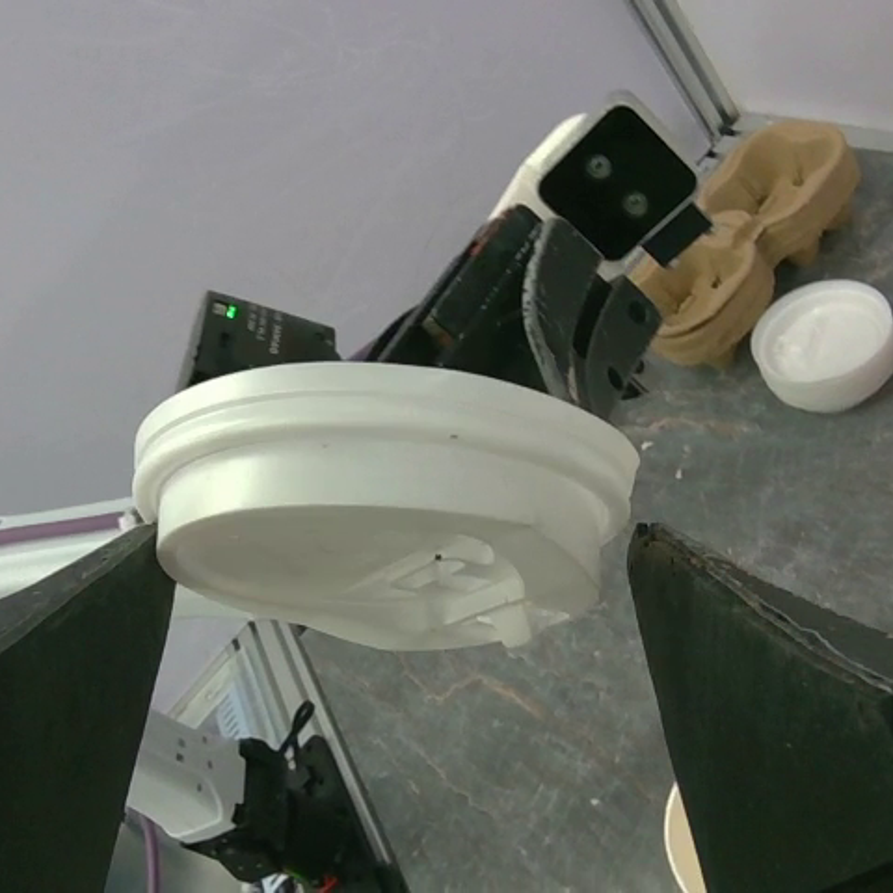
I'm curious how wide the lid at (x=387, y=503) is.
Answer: 0.084 m
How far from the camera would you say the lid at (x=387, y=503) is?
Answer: 0.118 m
